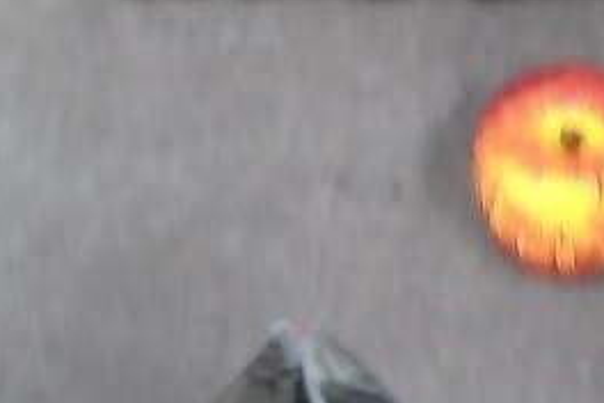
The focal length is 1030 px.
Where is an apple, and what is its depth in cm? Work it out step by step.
Position in the image: (570, 147)
Edge pixels: (571, 65), (571, 278)
Size in the image = 278 - 65 = 213 px
Physical size ≈ 7.5 cm
Distance = focal length * physical size / size in the image = 1030 * 7.5 / 213 = 36.3 cm
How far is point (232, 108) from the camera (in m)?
0.491
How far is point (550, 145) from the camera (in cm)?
35.1
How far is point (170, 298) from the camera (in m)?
0.437
